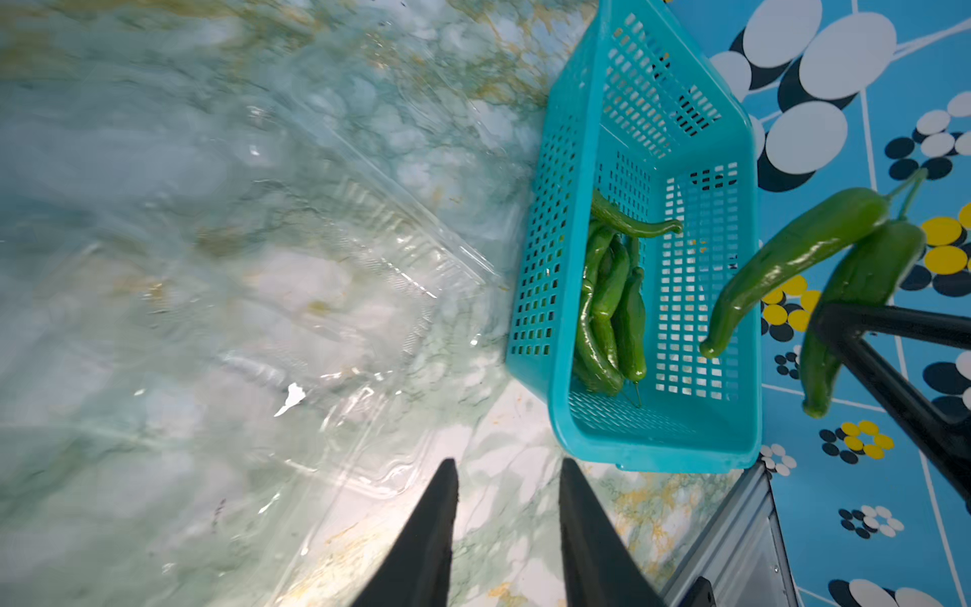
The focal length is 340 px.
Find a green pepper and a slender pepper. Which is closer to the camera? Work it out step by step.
Green pepper: at (628, 319), depth ~ 30.3 cm
Slender pepper: at (847, 216), depth ~ 15.5 cm
Comparison: 15.5 < 30.3
Answer: slender pepper
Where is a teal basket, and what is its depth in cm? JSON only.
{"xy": [645, 129], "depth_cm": 40.3}
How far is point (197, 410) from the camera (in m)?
0.18
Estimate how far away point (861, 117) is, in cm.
37.2
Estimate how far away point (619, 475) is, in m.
0.35
